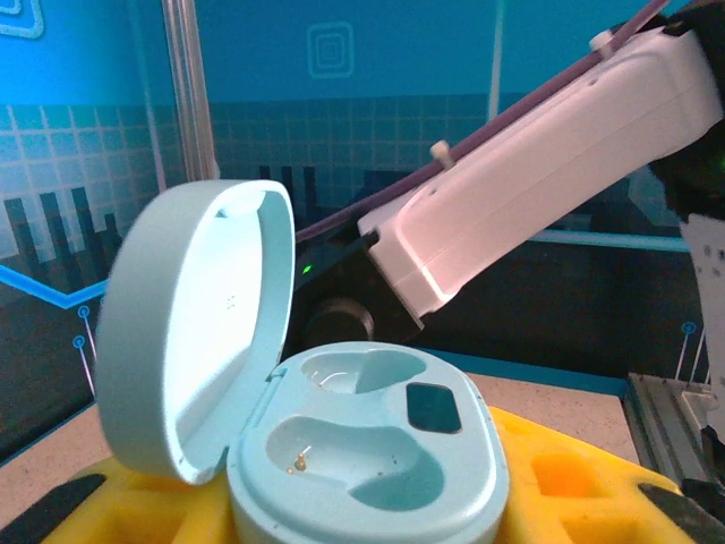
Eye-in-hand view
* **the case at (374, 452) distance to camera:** 6.2 cm
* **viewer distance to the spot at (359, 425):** 6.2 cm
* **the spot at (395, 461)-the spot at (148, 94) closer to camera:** The spot at (395, 461)
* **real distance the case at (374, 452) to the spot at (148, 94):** 78.3 cm
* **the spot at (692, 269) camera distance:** 58.8 cm
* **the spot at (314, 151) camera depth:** 72.6 cm
